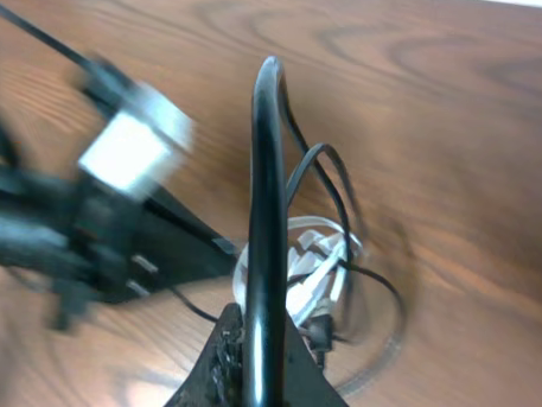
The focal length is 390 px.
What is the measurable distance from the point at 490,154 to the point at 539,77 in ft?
0.35

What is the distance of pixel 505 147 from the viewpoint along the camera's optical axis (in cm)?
40.0

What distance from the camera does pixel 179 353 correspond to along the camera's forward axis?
378 millimetres

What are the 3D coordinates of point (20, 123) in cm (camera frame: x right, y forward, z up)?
(-37.3, 54.5, 11.8)

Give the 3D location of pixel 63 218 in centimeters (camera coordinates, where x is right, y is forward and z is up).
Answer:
(-11.0, 19.6, -0.8)

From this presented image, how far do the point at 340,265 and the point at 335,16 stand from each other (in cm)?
33.3

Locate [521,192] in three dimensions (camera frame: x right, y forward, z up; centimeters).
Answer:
(23.7, 38.0, 1.0)

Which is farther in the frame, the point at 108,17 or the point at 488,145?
the point at 108,17

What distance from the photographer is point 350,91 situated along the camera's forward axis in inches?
18.07

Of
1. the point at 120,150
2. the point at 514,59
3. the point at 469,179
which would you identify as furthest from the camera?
the point at 514,59

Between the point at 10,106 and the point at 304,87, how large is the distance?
453mm

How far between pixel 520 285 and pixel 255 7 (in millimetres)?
465

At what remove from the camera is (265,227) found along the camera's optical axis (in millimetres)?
72

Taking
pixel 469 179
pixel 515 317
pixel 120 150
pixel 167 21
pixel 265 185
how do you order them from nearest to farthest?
pixel 265 185, pixel 120 150, pixel 515 317, pixel 469 179, pixel 167 21

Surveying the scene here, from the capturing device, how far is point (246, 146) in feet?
1.50

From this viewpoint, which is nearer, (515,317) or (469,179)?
(515,317)

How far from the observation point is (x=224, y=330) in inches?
3.04

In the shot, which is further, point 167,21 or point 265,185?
point 167,21

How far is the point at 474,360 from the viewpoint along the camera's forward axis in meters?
0.33

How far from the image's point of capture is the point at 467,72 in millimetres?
440

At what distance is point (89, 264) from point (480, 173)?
0.37 m

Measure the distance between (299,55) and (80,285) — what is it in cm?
40.6

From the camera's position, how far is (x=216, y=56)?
0.52m
